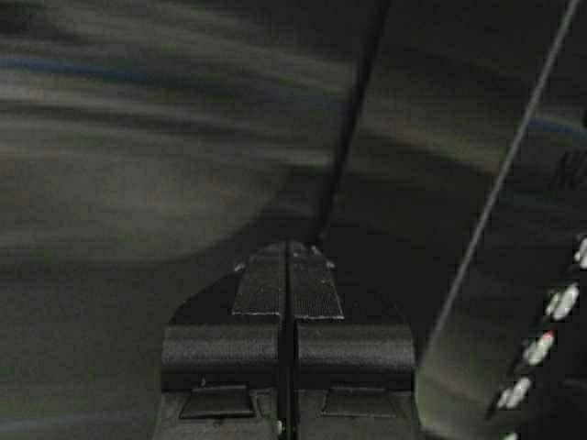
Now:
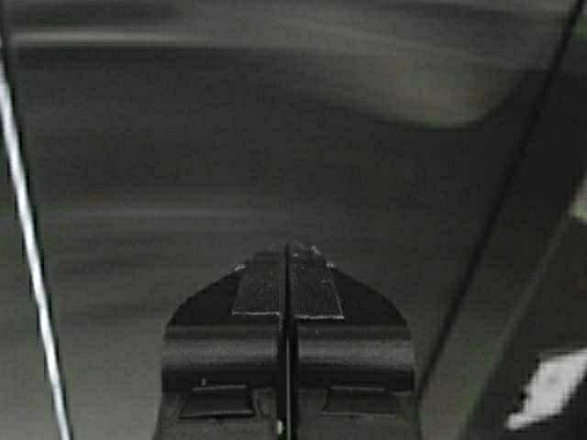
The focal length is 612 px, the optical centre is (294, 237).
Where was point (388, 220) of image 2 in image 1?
out of view
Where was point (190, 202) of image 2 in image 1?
out of view
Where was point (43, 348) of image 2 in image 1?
out of view
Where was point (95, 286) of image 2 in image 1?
out of view
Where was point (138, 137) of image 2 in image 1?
out of view
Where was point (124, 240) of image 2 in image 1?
out of view
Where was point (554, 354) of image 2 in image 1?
out of view
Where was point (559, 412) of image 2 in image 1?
out of view
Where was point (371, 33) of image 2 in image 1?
out of view
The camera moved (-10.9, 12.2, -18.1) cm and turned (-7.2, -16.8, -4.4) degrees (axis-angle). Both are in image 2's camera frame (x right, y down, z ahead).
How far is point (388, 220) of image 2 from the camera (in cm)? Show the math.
Match in image 1: out of view, so can't triangulate
Estimated depth ≈ 51.7 cm
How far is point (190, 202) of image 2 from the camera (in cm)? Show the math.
Match in image 1: out of view, so can't triangulate
Estimated depth ≈ 42.8 cm
